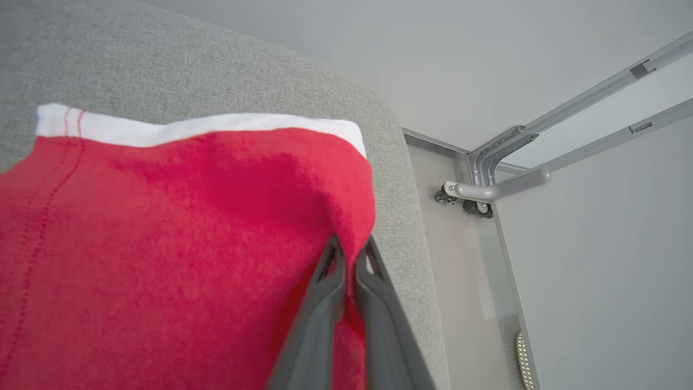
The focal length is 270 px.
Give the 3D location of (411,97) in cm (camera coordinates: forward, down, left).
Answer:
(62.6, -28.0, -15.2)

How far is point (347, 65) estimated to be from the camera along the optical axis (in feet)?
1.755

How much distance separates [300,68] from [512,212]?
76.1 centimetres

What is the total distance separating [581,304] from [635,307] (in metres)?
0.095

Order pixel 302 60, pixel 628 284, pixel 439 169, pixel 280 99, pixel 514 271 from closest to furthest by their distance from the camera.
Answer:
pixel 280 99 < pixel 302 60 < pixel 628 284 < pixel 514 271 < pixel 439 169

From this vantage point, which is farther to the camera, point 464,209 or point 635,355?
point 464,209

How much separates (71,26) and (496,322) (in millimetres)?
974

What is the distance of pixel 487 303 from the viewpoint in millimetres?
784

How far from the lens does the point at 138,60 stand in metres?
0.166

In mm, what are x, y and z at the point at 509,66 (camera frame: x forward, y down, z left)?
(546, -314, -340)

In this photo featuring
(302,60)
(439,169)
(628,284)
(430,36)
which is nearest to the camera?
(302,60)

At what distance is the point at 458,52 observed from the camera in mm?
515

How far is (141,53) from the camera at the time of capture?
0.556 feet

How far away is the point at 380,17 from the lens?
44.7 centimetres

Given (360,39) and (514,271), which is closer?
(360,39)

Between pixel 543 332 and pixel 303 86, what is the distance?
78.8cm

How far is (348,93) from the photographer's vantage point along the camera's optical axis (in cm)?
26.6

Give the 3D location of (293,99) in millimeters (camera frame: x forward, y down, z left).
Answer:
(221, -97, 44)

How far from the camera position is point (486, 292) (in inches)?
31.27

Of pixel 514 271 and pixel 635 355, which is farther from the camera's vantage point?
pixel 514 271

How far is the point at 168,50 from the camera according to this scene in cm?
18.0

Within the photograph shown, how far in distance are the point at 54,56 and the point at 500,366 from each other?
3.193 ft

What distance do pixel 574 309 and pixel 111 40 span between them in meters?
0.876
